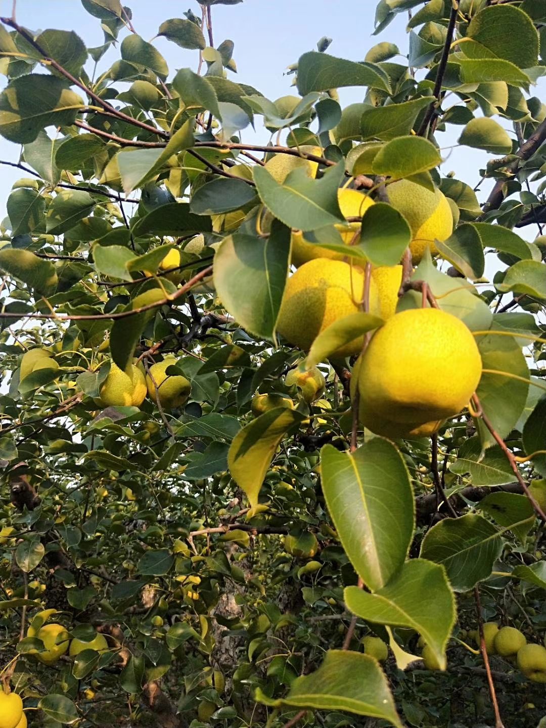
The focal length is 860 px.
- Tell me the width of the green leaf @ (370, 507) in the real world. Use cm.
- Something like 5.3 cm.
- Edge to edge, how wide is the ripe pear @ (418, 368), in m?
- Roughly 0.074 m.
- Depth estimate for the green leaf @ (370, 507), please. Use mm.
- It's about 546 mm away.
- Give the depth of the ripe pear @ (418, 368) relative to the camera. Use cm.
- I'd say 54.8 cm.
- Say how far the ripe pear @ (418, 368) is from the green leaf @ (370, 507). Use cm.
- I get 9.4 cm.
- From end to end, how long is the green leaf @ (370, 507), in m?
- Around 0.088 m long.
